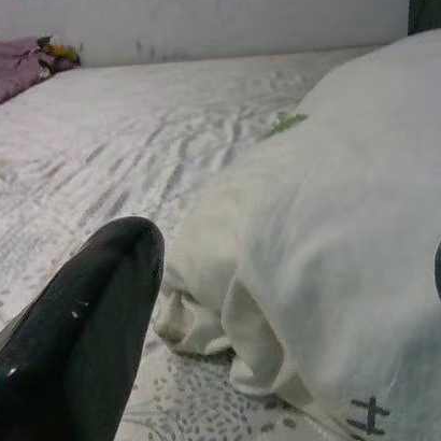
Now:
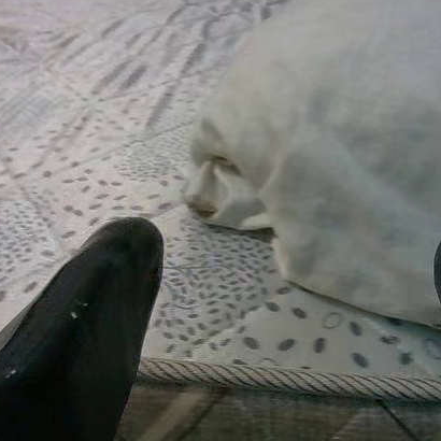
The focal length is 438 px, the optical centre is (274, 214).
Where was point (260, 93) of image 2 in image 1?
[232, 253]
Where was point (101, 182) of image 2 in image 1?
hidden
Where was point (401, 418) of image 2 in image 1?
out of view
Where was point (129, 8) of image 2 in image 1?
[111, 131]
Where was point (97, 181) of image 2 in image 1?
hidden
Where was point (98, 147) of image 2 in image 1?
hidden
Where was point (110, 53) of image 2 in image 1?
[94, 180]
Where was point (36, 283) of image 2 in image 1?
out of view
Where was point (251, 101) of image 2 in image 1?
[225, 260]
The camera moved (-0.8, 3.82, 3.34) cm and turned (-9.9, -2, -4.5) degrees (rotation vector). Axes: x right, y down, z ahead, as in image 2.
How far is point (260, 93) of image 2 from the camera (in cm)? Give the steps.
Same point in image 1: (232, 253)
Lens distortion: small
Without the rotation = (232, 253) rotated by (9.9, 2, 4.5) degrees = (247, 174)
Shift in y = 174 - 93 = 81 px
Pixels from centre = 174 - 214 = -40 px
Depth = (focal length * move down - pixels from centre * move ahead) / shift = (438 * 3.82 - (-40) * 3.34) / 81 = (1673.16 - (-133.6)) / 81 = 1806.76 / 81 = 22.3 cm
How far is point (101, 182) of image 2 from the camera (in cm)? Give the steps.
Same point in image 1: hidden, so can't triangulate
Estimated depth: about 32.9 cm
